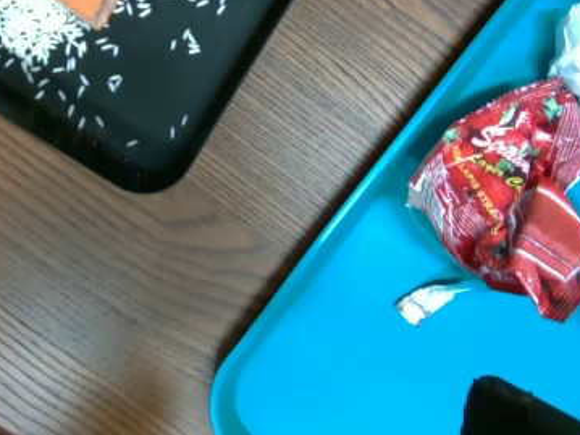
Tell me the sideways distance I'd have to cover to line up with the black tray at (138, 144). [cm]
left: 4.3 centimeters
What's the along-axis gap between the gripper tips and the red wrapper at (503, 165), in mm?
184 millimeters
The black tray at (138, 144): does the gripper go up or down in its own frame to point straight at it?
down
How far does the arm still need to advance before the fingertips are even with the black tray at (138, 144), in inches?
8.1 inches
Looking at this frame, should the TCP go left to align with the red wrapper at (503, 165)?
nope
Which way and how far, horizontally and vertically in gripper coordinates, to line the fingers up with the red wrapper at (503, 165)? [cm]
right: 15.0 centimeters, down: 2.7 centimeters
